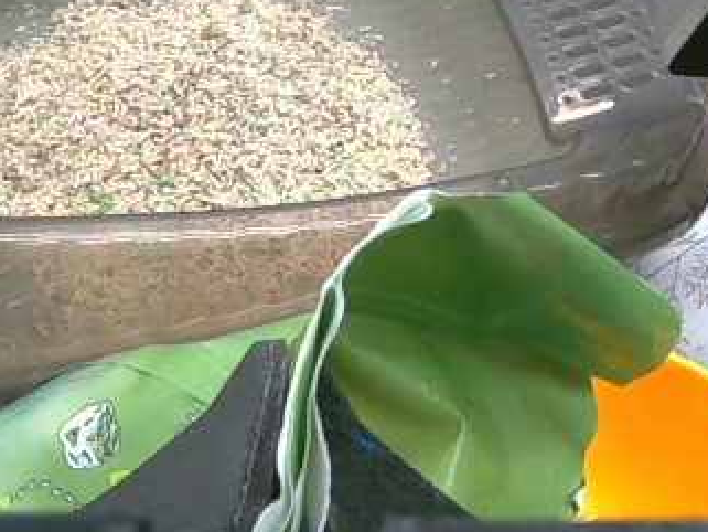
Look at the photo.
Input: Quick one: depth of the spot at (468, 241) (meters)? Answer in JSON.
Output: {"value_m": 0.125}
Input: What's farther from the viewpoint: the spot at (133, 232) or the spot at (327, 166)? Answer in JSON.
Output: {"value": "spot at (327, 166)"}
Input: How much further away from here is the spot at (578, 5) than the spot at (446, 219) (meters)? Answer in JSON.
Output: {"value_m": 0.232}
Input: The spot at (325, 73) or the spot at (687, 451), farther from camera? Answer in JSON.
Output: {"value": "spot at (325, 73)"}
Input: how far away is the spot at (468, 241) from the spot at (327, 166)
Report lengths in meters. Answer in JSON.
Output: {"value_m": 0.253}
